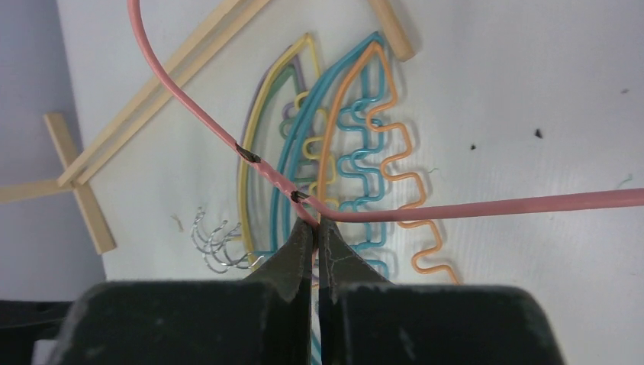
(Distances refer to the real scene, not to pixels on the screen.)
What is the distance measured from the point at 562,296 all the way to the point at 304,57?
32.2 cm

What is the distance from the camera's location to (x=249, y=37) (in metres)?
0.369

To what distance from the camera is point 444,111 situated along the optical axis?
29.1 centimetres

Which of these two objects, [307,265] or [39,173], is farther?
[39,173]

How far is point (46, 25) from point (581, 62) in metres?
0.786

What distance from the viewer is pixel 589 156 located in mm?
250

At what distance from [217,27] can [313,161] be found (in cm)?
17.1

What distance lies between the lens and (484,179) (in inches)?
11.30

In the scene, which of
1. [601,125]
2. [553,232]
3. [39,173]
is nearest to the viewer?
[601,125]

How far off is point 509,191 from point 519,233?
3.8cm

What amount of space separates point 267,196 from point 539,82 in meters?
0.295

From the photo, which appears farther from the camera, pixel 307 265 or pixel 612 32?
pixel 612 32

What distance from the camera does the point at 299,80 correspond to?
1.139ft

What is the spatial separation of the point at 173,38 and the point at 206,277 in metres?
0.336

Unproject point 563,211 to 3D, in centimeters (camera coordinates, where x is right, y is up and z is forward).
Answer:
(19.2, -2.3, 26.1)

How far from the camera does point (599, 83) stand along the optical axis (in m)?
0.239

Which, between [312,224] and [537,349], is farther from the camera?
[312,224]

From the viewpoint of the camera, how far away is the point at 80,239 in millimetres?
662

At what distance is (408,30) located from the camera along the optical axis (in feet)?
0.957

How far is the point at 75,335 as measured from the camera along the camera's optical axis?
3.1 centimetres

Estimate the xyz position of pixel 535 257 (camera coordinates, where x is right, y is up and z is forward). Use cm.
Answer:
(18.2, -6.4, 28.1)

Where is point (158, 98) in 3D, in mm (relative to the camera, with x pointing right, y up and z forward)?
(-216, 111, 431)

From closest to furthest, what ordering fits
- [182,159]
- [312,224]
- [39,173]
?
[312,224]
[182,159]
[39,173]
